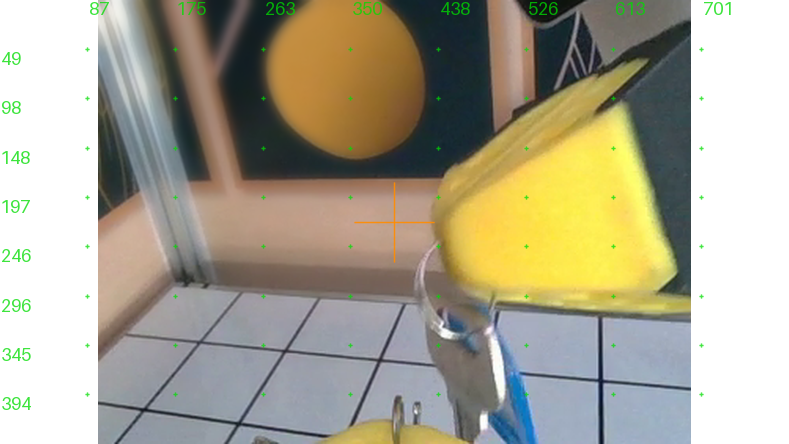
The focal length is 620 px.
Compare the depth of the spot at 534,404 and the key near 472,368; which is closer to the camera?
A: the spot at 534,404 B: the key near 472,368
B
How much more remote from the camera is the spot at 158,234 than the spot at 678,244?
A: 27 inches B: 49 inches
A
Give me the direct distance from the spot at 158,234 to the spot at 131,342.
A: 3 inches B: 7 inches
B
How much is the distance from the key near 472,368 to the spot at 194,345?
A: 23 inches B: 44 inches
A
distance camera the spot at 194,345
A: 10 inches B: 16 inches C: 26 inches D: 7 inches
C
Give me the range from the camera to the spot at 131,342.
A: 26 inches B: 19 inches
A
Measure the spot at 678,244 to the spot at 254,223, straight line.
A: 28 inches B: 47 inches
A
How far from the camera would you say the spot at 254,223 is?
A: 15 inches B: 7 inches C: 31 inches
C
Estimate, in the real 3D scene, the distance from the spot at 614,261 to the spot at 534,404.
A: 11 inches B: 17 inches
B
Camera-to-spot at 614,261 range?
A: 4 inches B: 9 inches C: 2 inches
A
